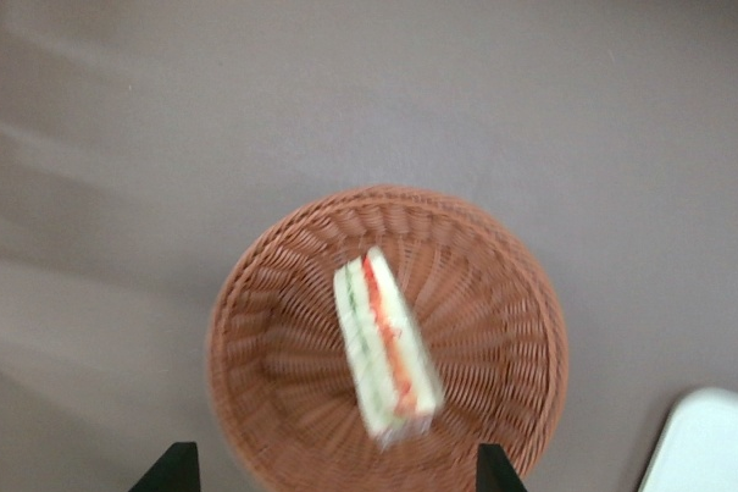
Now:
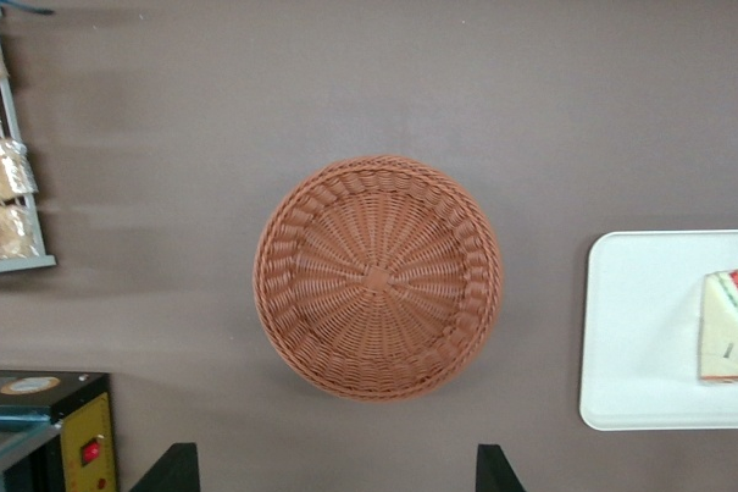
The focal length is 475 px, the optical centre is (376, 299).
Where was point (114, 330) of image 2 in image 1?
[5, 310]
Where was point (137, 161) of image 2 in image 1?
[109, 94]
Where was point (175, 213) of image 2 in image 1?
[140, 180]
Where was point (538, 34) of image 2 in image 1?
[701, 103]
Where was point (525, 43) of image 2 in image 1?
[680, 109]
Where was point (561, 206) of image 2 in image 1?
[656, 336]
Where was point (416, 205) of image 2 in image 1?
[471, 276]
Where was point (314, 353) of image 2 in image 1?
[267, 430]
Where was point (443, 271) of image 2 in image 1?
[477, 374]
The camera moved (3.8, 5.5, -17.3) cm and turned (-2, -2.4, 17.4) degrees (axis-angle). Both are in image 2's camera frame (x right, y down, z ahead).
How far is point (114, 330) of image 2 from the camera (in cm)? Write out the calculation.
Match in image 1: (5, 310)
Lens distortion: small
Corrected for the turn = (5, 310) rotated by (2, 2.4, -17.4) degrees = (54, 397)
Disparity in y = 397 - 330 = 67 px
Pixels from centre = 397 - 299 = 98 px
Depth = (focal length * move down - pixels from centre * move ahead) / disparity = (475 * 5.5 - 98 * (-17.3)) / 67 = (2612.5 - (-1695.4)) / 67 = 4307.9 / 67 = 64.3 cm
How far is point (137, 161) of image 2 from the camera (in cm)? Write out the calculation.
Match in image 1: (109, 94)
Lens distortion: small
Corrected for the turn = (109, 94) rotated by (2, 2.4, -17.4) degrees = (81, 165)
Disparity in x = 81 - 137 = -56 px
Pixels from centre = 81 - 376 = -295 px
Depth = (focal length * move right - pixels from centre * move ahead) / disparity = (475 * 3.8 - (-295) * (-17.3)) / (-56) = (1805 - 5103.5) / (-56) = -3298.5 / (-56) = 58.9 cm
